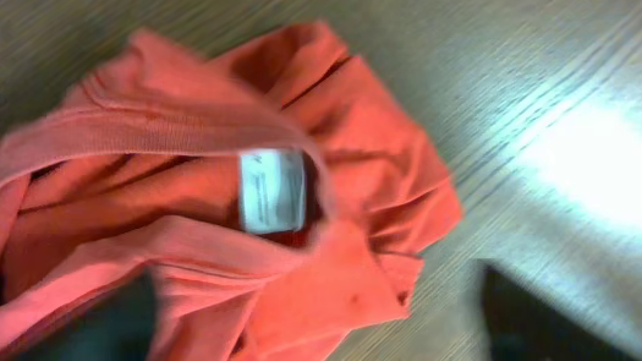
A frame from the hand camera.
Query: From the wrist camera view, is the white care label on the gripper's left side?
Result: yes
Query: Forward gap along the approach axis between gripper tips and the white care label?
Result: 0.065 m
